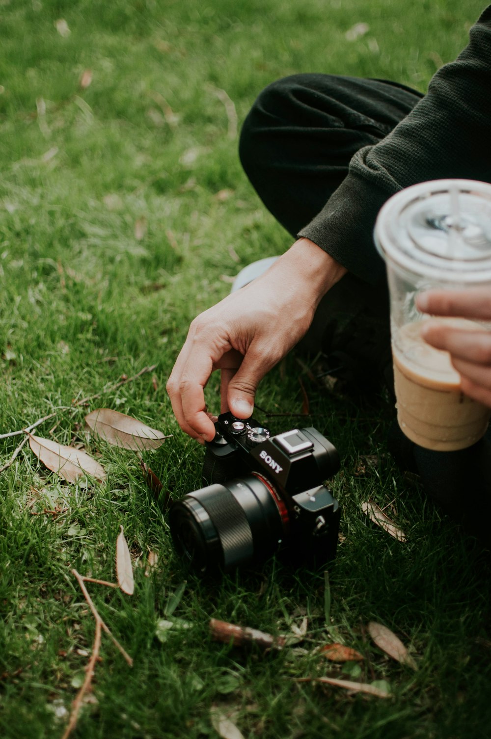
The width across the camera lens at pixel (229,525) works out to six centimetres.
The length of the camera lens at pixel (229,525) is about nine centimetres.
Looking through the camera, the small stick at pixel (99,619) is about seventy-five centimetres away.
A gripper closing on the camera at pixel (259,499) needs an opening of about twelve centimetres.
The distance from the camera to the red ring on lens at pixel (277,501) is seventy-six centimetres.
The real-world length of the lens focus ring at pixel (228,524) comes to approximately six centimetres.
